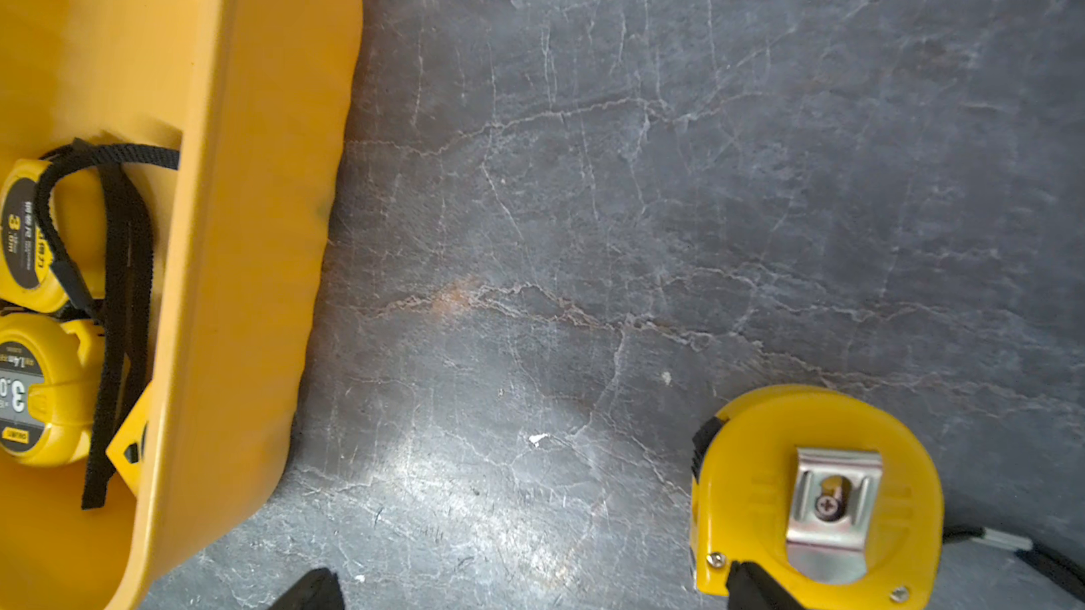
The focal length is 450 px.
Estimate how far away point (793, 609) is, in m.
0.07
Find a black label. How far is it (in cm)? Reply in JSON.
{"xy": [13, 371], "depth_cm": 17.4}
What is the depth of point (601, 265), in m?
0.15
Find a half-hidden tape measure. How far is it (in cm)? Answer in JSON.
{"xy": [815, 476], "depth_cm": 11.2}
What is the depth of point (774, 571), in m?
0.12
